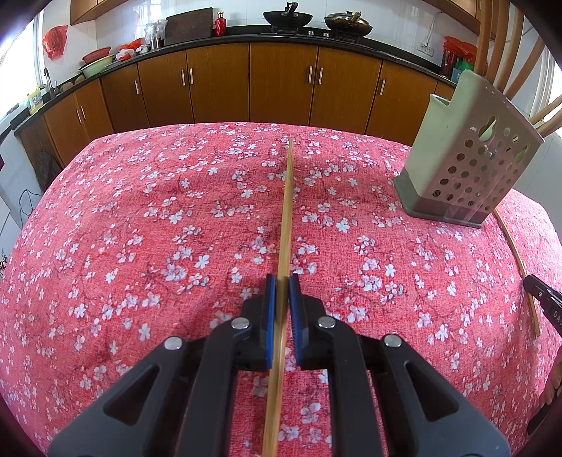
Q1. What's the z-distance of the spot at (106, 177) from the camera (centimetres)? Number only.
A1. 18.5

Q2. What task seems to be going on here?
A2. Picking up thin wooden sticks, perhaps to put in the holder

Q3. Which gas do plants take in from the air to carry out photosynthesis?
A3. Plants take in carbon dioxide for photosynthesis.

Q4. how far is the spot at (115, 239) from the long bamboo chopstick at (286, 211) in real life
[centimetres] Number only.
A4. 14.0

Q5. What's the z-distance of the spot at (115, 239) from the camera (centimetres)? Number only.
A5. 13.7

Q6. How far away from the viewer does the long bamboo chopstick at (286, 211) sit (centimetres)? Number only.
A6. 15.7

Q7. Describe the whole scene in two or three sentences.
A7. A black gripper reaches over a table covered with a pinkish-red cloth with small white flowers, where a long thin wooden stick lies between its jaws. To the right, a grey-green container with holes holds several brown sticks, and part of another black gripper is visible near a second thin stick. Behind the table is a kitchen with wooden cabinets, a dark countertop and two pans on a stove.

